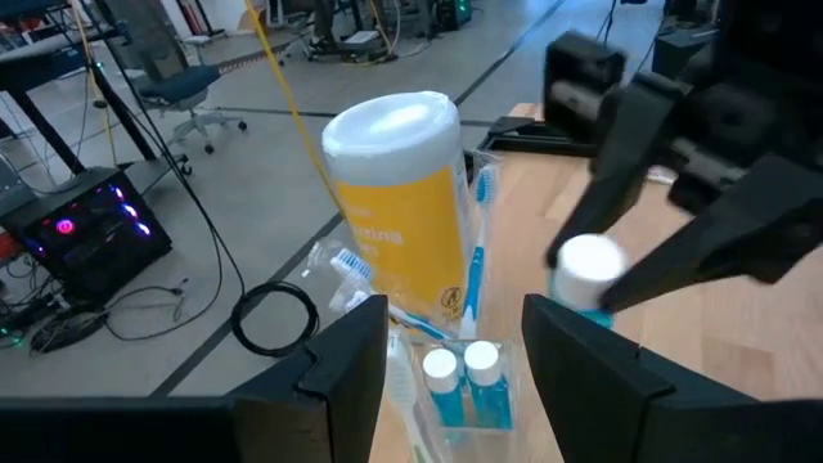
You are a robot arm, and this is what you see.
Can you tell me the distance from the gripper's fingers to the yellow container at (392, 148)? 192 mm.
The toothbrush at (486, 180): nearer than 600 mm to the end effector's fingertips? Yes.
